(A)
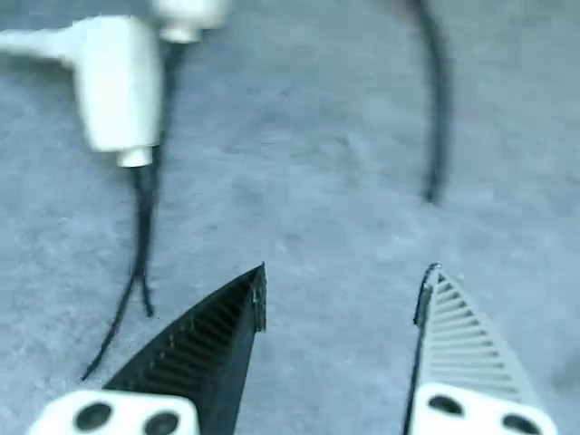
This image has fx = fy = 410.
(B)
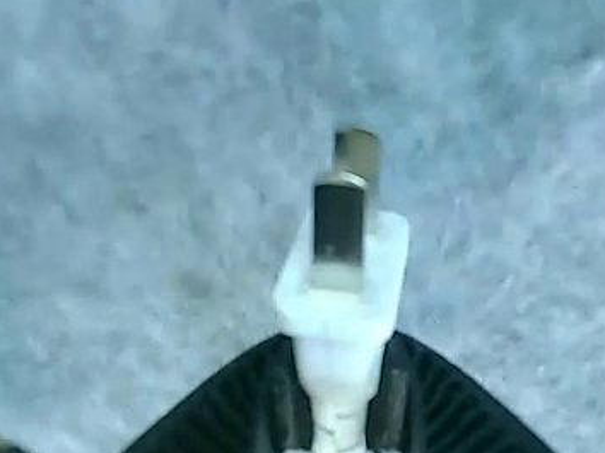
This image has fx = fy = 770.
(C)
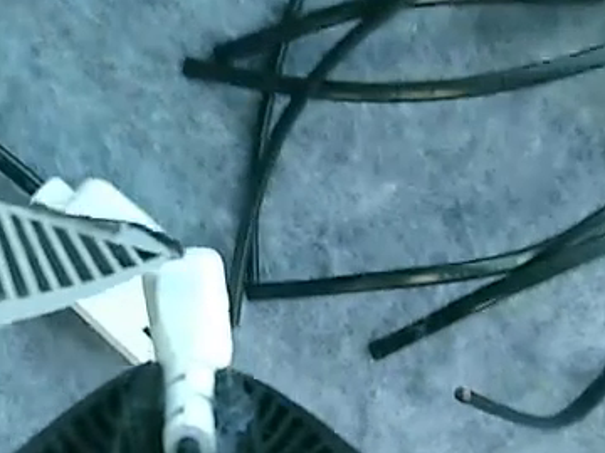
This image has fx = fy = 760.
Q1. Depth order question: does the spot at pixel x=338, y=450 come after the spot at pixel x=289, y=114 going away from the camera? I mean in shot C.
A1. no

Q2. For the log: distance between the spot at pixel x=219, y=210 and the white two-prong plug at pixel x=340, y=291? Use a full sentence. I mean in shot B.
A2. The white two-prong plug at pixel x=340, y=291 lies at a distance from the spot at pixel x=219, y=210 of about 5.5 centimeters.

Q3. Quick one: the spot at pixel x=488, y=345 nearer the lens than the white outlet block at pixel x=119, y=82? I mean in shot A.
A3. yes

